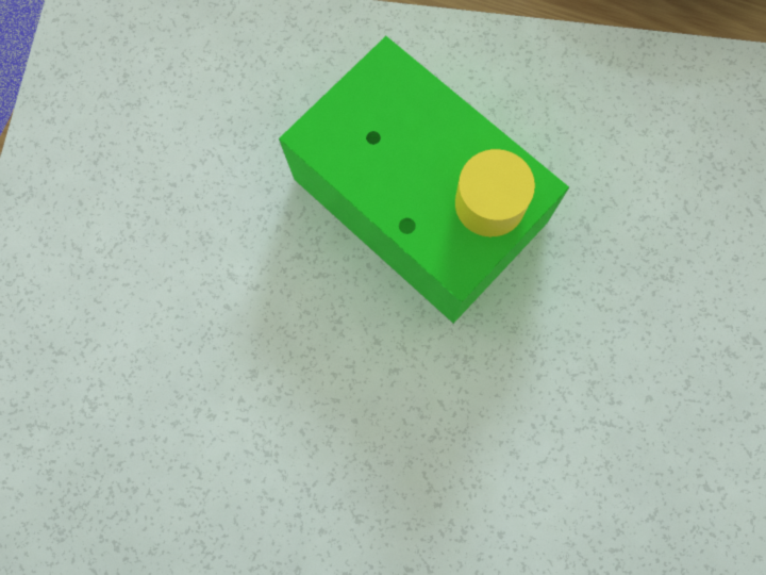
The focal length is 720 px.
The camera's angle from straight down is 14°.
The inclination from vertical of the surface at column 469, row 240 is 90°.
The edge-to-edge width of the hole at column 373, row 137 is 8 millimetres.
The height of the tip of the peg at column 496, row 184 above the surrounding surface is 27 millimetres.
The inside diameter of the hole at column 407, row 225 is 9 millimetres.
